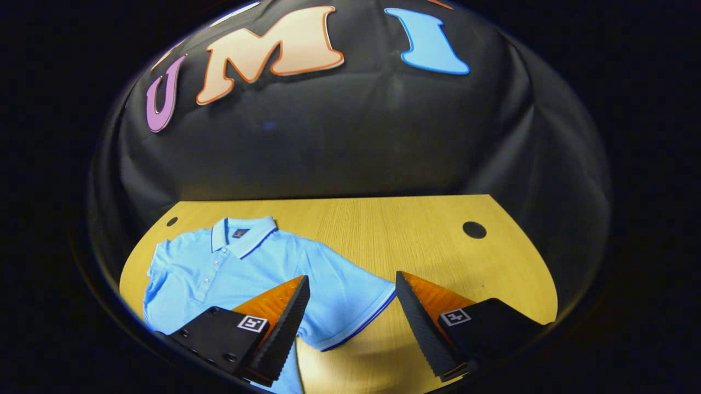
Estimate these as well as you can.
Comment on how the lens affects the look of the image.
The wide fisheye lens curves the scene and leaves the corners black.
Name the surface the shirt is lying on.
On the wooden table
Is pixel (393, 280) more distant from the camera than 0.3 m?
no
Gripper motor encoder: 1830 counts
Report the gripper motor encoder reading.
The gripper motor encoder reads 1830 counts.
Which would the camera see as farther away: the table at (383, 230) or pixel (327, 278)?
the table at (383, 230)
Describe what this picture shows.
A fisheye view shows two black and orange gripper fingers over a wooden table with a light blue polo shirt on it, in front of a black cloth backdrop with colorful letters.
